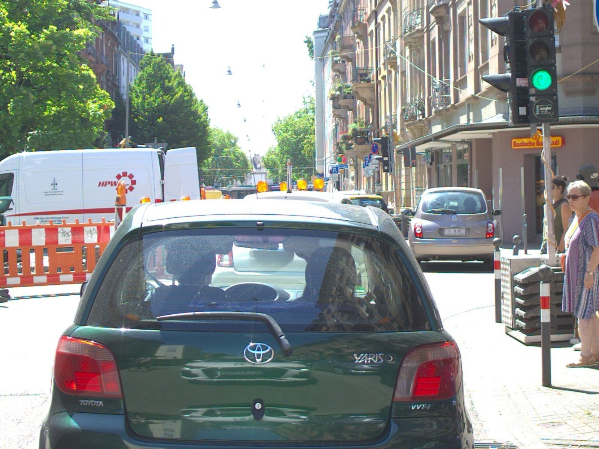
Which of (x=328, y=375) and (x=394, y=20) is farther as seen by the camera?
(x=394, y=20)

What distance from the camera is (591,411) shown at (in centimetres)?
913

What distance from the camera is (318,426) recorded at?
4433 mm

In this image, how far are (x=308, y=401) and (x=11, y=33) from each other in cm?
3752

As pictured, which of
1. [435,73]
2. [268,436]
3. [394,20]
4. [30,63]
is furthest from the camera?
[394,20]

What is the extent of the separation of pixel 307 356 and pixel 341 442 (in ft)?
1.04

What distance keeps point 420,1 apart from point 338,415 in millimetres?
52289

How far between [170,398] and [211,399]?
14cm

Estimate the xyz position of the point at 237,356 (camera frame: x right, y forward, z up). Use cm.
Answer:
(-21, 440, -45)

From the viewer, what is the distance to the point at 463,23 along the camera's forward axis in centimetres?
4285

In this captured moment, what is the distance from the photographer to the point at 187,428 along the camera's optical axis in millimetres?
4386

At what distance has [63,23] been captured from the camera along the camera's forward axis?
39.6 metres

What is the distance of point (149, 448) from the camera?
446 cm

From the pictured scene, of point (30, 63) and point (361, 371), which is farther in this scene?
point (30, 63)

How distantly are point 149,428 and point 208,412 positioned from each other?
23cm

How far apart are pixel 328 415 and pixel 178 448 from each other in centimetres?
53

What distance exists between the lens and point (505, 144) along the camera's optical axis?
3530 cm

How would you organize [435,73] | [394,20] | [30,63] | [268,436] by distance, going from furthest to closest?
[394,20] → [435,73] → [30,63] → [268,436]

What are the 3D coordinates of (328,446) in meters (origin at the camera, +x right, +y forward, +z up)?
(0.10, 4.41, -0.76)

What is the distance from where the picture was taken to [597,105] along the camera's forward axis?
32936 mm

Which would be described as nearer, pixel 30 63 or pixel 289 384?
pixel 289 384

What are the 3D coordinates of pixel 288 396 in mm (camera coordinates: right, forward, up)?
(-39, 4410, -586)

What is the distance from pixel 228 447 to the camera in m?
4.42
